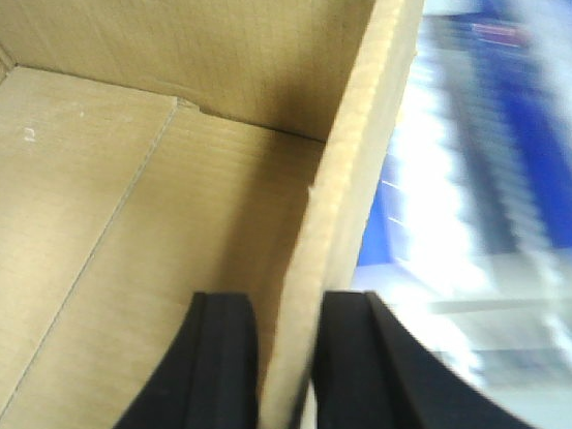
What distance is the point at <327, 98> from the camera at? about 31.3 cm
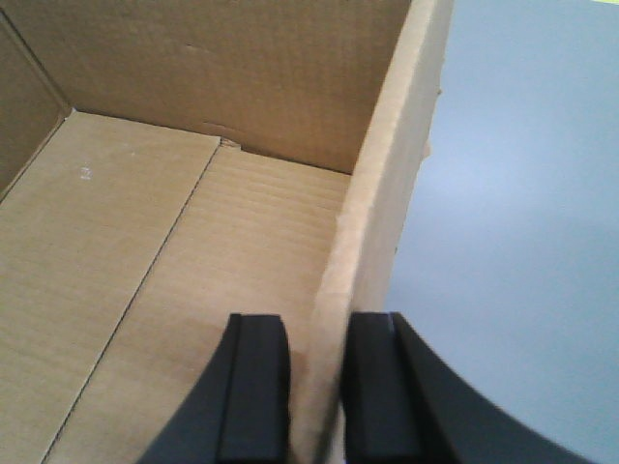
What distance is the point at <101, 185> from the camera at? about 36.0 cm
